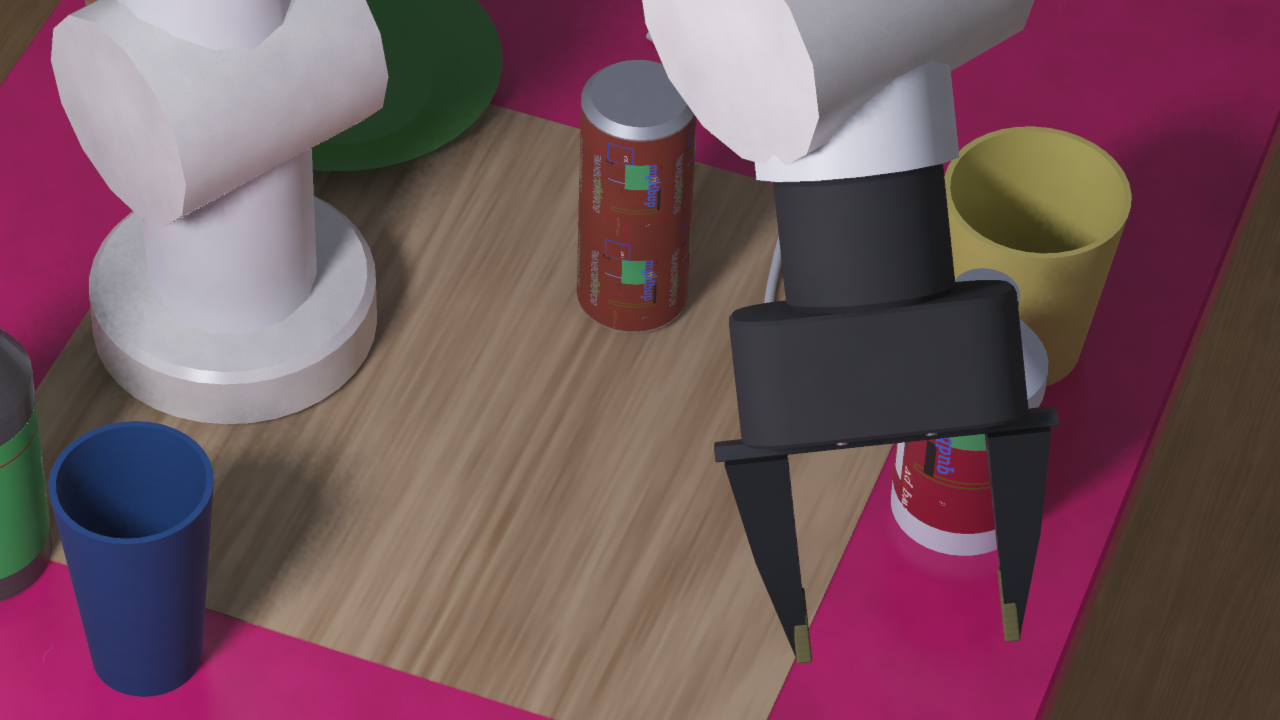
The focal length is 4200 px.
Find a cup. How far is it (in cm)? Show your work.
Pixel: (137, 550)
Edges: (66, 559), (208, 559)
Span in the image = 208 − 66 = 142 px
True span ≈ 6.0 cm
Depth = focal length × true span / span in the image = 4200 × 6.0 / 142 = 177.5 cm
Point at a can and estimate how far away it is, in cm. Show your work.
Pixel: (634, 197)
Edges: (579, 195), (692, 197)
Span in the image = √((692 − 579)² + (197 − 195)²) = 113 px
True span ≈ 5.2 cm
Depth = focal length × true span / span in the image = 4200 × 5.2 / 113 = 193.3 cm
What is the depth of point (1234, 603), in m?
2.965
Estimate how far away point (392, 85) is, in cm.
209.8
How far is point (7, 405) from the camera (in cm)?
178.9
